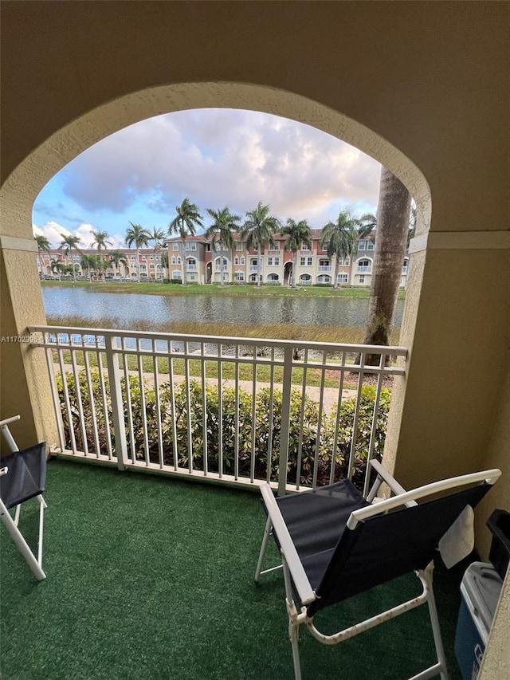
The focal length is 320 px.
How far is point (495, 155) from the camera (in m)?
1.340
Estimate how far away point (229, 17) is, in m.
1.384
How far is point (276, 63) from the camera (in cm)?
139.5
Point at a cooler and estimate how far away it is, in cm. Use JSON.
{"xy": [476, 615], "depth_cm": 108.3}
